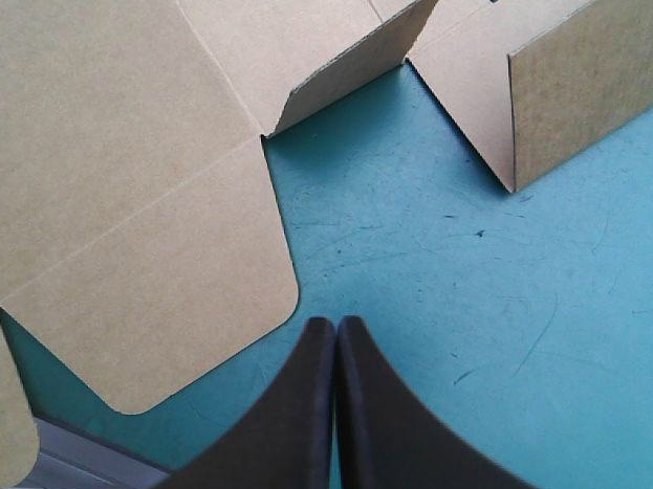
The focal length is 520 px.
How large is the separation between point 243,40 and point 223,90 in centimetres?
3.4

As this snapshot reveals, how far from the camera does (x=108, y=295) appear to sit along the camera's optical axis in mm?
300

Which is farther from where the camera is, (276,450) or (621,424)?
(621,424)

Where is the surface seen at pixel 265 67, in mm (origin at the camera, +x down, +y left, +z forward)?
(-108, 37, 311)

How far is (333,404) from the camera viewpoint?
104 mm

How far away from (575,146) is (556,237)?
0.052 metres

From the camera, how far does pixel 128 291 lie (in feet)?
0.983

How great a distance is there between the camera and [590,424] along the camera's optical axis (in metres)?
0.287

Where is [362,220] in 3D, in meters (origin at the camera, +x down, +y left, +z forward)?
(-0.014, -0.021, 0.301)

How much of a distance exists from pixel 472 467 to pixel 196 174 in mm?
266

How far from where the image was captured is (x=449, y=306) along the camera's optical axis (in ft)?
0.967

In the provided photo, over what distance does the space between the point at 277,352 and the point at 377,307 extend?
62mm

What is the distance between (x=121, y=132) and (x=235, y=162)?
7.2cm

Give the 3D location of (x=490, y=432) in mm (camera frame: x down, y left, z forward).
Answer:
(102, -88, 288)

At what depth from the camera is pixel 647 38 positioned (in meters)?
0.248

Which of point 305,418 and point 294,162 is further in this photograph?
point 294,162

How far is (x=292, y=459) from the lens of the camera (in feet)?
0.223

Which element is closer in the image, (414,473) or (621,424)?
(414,473)

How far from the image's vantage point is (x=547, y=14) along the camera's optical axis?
1.018 ft

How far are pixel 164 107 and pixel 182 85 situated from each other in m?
0.018

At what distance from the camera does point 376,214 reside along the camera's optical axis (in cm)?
30.1
